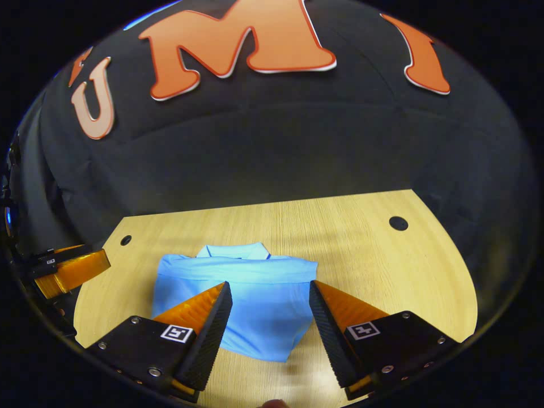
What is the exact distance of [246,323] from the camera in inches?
8.96

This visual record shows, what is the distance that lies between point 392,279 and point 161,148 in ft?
1.895

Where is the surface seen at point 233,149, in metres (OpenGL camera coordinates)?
(-0.081, 0.133, -0.367)

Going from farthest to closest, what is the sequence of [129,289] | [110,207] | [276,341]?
1. [110,207]
2. [129,289]
3. [276,341]

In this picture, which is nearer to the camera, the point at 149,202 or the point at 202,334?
the point at 202,334

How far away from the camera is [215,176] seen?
0.430m

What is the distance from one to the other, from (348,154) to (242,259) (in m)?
0.346

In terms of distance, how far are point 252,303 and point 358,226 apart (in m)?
0.290

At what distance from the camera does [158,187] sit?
45.4 centimetres

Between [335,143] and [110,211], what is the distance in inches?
30.56

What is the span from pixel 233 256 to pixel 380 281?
30.0 cm

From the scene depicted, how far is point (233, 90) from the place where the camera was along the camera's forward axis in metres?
0.262

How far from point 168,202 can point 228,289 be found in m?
0.484

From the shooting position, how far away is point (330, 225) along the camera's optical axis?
40.3 centimetres

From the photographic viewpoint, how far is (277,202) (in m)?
0.506

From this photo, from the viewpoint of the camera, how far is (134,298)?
10.55 inches

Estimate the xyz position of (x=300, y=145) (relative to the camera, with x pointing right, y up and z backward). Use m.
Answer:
(0.059, 0.139, -0.360)

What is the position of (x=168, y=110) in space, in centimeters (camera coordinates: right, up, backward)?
(-20.9, 21.8, -28.1)

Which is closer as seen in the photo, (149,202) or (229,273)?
(229,273)

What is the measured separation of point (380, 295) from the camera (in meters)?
0.230

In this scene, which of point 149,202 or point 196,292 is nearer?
point 196,292

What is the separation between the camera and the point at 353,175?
0.423 metres

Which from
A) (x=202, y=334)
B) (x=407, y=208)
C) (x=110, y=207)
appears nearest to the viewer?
(x=202, y=334)
